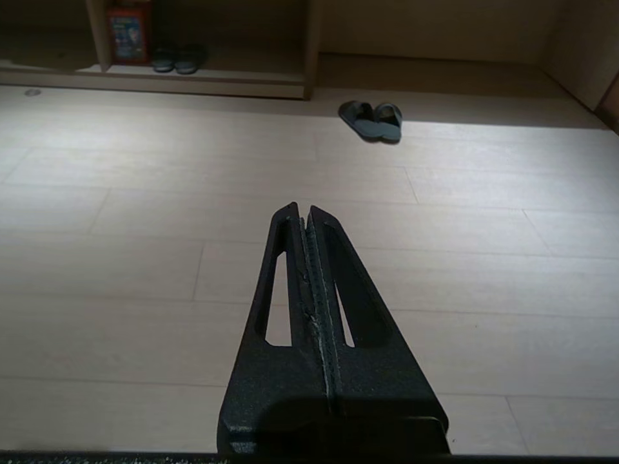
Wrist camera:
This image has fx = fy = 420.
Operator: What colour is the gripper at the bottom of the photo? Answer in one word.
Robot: Black
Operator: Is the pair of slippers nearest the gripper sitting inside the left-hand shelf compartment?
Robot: No, the pair nearest the gripper is on the open floor, in front of the shelving.
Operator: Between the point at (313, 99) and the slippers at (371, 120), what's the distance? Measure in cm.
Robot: 27.4 centimetres
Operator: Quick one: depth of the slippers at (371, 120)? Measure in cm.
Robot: 157.5 centimetres
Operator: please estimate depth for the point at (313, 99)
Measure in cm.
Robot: 169.3 centimetres
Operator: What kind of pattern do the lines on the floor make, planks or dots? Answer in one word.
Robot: Planks
